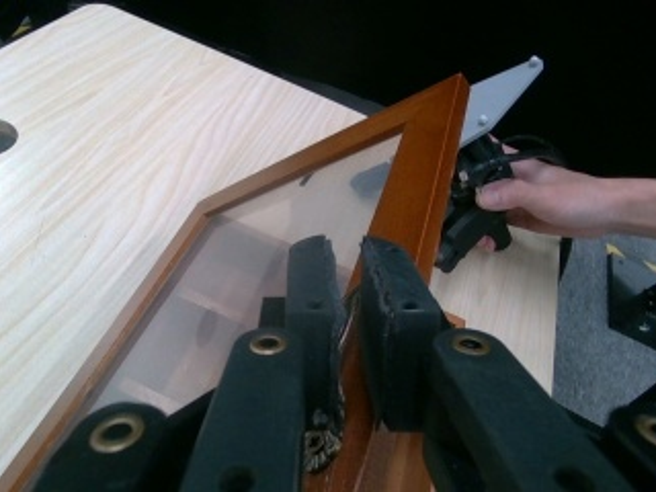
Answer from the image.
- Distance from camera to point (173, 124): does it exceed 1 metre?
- No.
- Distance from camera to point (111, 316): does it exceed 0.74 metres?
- No.
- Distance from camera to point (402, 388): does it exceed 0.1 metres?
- No.
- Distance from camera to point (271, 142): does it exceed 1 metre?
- No.
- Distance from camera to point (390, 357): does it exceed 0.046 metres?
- Yes.
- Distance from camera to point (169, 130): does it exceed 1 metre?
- No.
